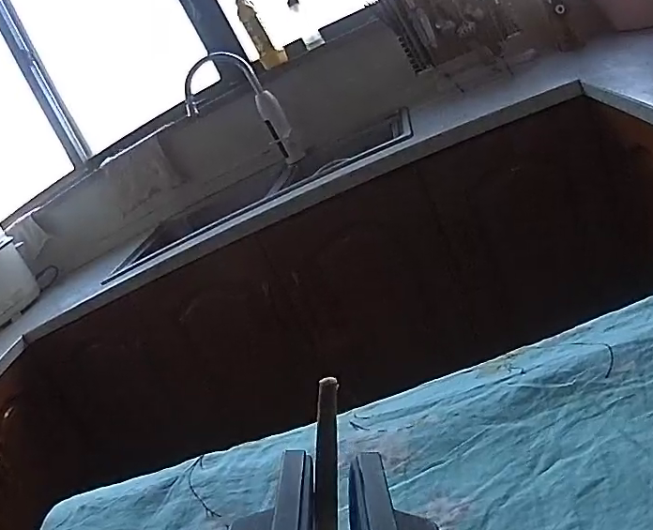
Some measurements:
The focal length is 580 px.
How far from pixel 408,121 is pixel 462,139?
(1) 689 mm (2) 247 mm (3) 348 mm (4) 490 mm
(2)
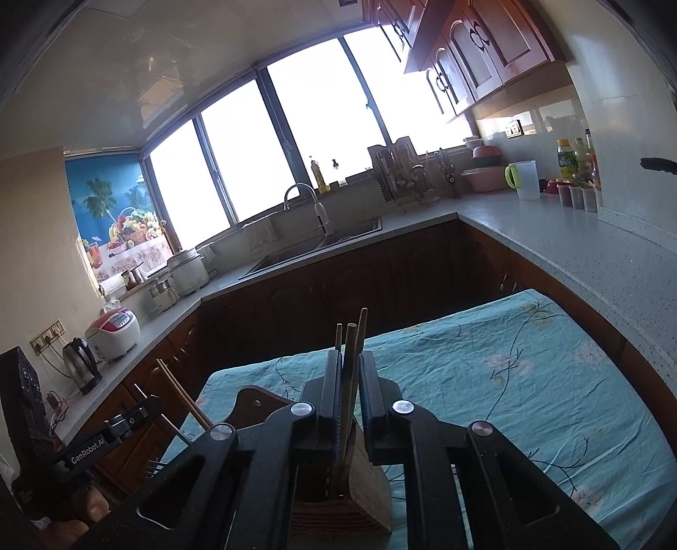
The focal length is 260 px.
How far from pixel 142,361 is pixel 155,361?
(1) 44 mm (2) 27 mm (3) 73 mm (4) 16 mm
(3)
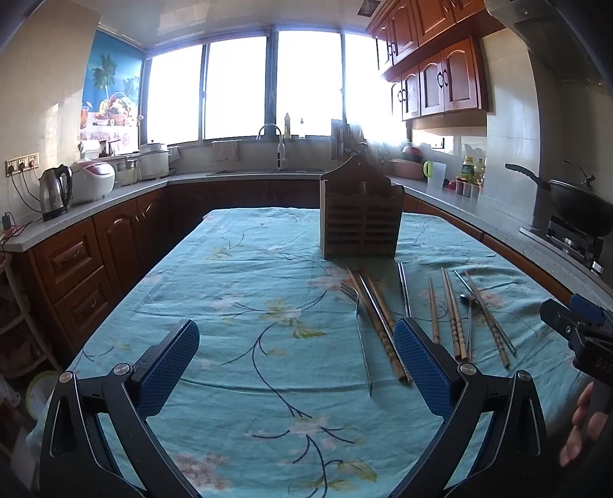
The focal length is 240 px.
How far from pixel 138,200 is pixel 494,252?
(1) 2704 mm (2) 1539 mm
(2)
